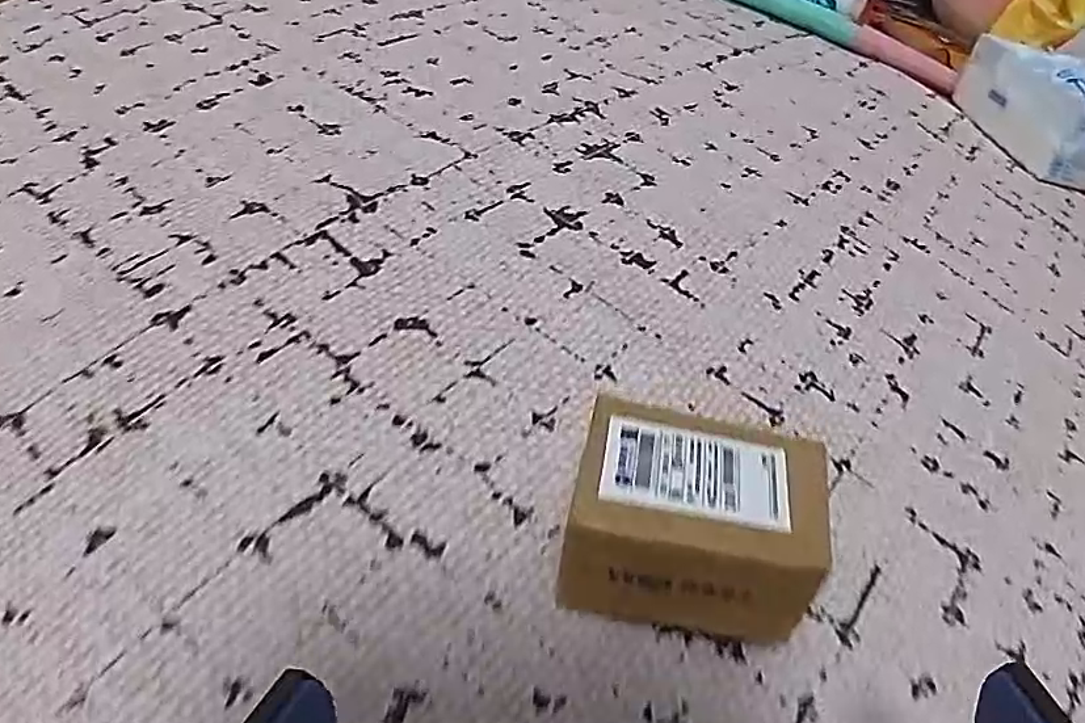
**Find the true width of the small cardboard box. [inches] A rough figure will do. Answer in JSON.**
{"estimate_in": 2}

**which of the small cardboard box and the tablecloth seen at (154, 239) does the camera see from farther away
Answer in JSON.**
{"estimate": "tablecloth"}

